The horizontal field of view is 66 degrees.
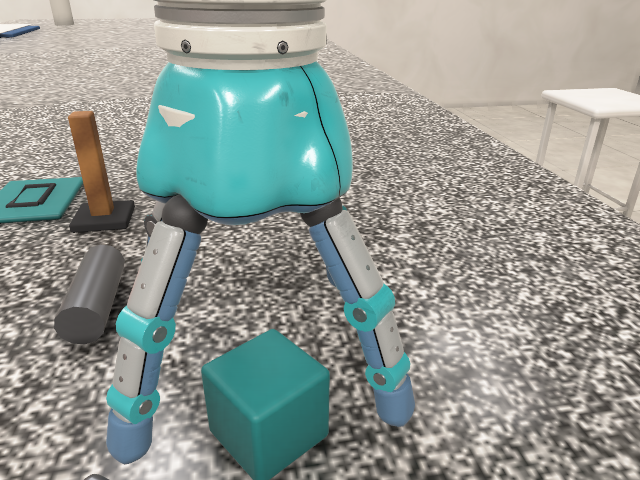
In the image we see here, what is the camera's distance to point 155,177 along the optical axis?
17.5 centimetres

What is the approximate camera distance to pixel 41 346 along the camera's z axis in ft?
0.91

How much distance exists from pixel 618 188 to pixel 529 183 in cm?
269.0

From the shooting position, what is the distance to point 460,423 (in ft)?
0.75

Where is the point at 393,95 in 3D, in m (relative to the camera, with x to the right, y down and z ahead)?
(0.126, -0.248, 0.850)

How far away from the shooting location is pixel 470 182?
0.50 meters

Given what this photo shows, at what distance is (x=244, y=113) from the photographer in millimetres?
156

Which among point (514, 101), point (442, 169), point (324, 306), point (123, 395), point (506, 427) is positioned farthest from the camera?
point (514, 101)

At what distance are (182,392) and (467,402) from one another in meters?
0.14

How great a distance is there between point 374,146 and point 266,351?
427 mm

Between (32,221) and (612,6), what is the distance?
5.09 meters

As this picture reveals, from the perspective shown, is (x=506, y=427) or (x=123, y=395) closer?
(x=123, y=395)

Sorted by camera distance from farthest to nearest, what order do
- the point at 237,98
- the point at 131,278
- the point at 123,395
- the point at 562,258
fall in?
the point at 562,258
the point at 131,278
the point at 123,395
the point at 237,98

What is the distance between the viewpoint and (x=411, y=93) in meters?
0.86

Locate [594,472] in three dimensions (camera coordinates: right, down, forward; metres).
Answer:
(0.115, 0.098, 0.208)

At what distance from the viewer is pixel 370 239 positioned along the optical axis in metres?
0.39

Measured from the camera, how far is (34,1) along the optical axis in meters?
3.14

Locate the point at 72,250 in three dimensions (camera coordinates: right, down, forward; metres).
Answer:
(-0.186, 0.008, 0.371)

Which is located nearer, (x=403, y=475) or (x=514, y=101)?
(x=403, y=475)

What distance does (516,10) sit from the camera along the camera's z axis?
4089 mm

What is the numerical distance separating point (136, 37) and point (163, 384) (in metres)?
1.61

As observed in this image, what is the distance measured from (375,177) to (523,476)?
0.34 metres
